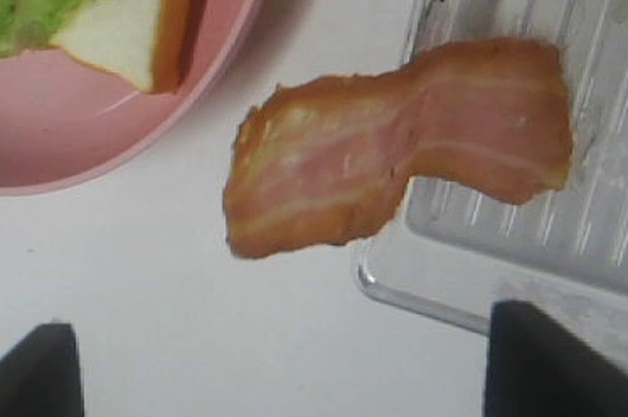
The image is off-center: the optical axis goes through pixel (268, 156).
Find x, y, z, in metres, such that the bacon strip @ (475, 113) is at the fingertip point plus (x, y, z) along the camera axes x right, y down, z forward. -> (0.060, -0.043, 0.125)
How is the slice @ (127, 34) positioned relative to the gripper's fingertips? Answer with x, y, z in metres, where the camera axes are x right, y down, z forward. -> (-0.045, -0.070, 0.150)
